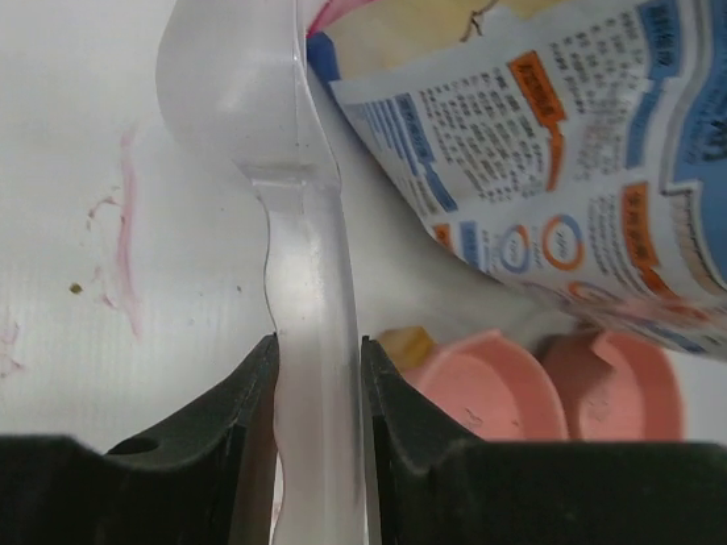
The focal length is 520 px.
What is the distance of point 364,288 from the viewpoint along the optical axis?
1.096ft

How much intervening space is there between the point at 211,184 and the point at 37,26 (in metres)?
0.115

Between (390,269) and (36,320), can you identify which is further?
(390,269)

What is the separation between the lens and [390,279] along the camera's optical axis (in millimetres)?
347

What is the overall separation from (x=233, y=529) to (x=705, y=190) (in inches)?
7.69

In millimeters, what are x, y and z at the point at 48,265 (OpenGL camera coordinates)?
(-152, 4, -241)

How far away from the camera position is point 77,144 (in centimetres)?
25.8

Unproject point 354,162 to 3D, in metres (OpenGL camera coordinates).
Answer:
(-0.006, 0.074, -0.349)

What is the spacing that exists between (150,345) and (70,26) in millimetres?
173

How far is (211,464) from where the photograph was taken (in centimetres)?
6.6

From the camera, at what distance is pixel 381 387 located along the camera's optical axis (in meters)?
0.106

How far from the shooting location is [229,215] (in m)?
0.295

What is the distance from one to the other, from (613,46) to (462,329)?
0.708 ft

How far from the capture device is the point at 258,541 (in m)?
0.099

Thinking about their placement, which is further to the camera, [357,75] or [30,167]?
[357,75]

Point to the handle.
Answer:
(312, 346)

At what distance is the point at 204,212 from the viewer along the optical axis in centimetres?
28.7

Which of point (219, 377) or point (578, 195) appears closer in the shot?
point (578, 195)
